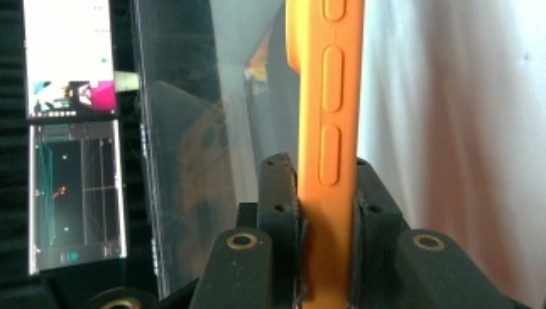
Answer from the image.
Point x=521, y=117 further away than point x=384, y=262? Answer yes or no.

Yes.

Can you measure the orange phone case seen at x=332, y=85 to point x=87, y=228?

155.9 cm.

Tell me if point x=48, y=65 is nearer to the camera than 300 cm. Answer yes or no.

Yes.

